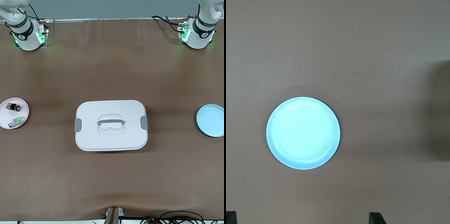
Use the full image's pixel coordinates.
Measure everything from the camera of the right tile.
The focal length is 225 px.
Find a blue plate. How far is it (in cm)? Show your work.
Location: (304, 132)
Edges: (265, 133), (340, 133)
Size in the image = 340 − 265 = 75 px
Actual size ≈ 18.8 cm
Depth = focal length × actual size ÷ size in the image = 225 × 18.8 ÷ 75 = 56.4 cm
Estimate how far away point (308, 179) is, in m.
0.609
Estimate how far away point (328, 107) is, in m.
0.551
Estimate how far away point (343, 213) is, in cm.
63.0
